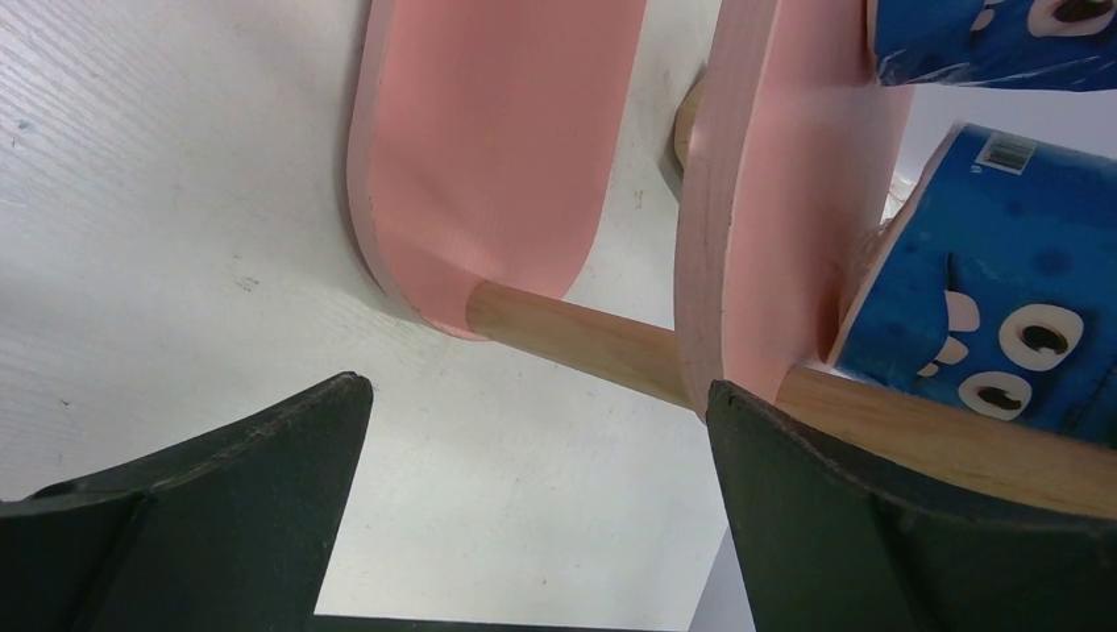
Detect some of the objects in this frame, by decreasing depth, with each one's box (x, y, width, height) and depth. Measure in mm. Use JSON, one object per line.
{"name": "pink wooden rack", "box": [348, 0, 769, 519], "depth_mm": 289}
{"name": "blue cartoon package", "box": [830, 125, 287, 321], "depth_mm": 162}
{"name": "blue cartoon package", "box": [867, 0, 250, 92], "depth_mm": 161}

